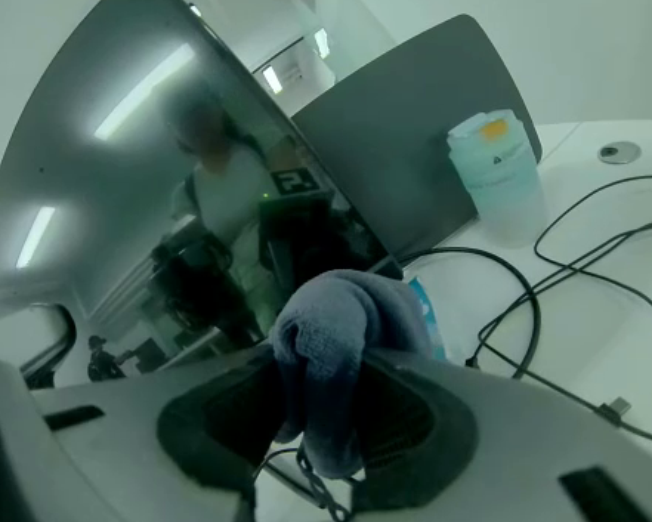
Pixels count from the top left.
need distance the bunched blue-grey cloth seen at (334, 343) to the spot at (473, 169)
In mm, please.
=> ~200 millimetres
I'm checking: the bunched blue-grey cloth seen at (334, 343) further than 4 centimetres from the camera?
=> Yes
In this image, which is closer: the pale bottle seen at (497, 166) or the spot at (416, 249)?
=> The pale bottle seen at (497, 166).
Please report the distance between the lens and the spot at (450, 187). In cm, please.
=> Looks like 25.8 centimetres.
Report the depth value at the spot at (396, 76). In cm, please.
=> It's about 20.0 centimetres away.
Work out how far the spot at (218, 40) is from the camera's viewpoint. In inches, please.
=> It's roughly 3.6 inches from the lens.
